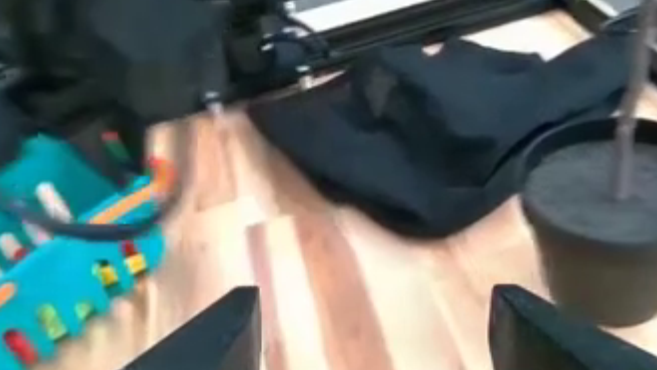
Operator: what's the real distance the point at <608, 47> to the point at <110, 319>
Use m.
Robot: Looks like 0.525 metres.
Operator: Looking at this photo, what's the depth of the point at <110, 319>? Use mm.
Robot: I'd say 522 millimetres.
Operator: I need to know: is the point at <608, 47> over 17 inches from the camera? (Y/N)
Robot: Y.
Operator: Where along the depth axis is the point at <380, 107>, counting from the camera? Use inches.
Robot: Maybe 24.2 inches.
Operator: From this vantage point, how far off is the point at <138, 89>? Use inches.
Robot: It's 11.5 inches away.
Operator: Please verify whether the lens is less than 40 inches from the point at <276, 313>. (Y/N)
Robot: Y.
